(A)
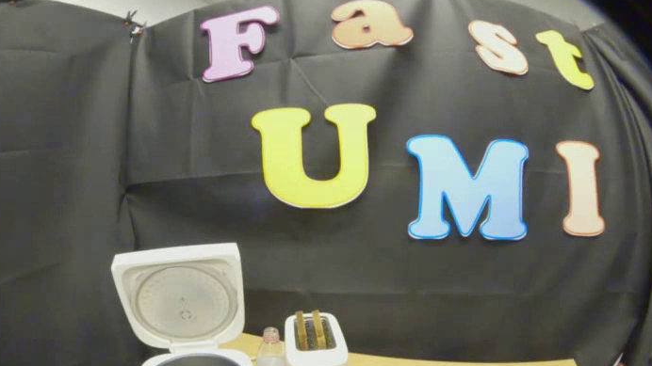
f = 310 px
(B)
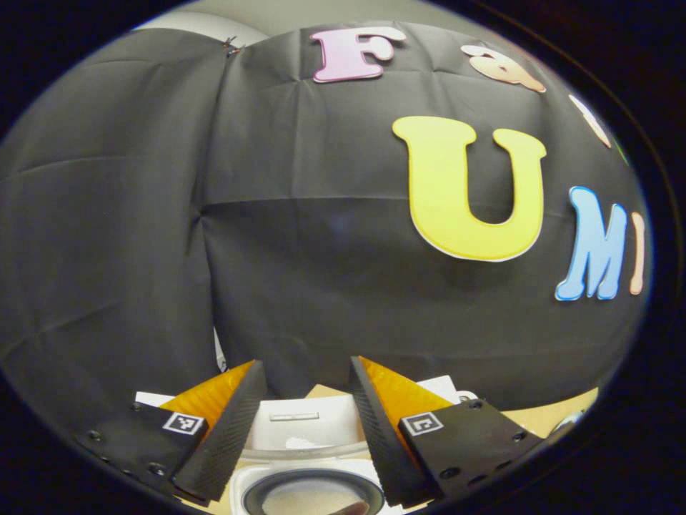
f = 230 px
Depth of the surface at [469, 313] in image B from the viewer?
approx. 44.0 cm
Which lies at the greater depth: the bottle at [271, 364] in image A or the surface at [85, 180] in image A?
the surface at [85, 180] in image A
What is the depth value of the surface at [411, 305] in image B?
approx. 47.6 cm
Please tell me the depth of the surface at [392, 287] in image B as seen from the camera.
approx. 48.1 cm
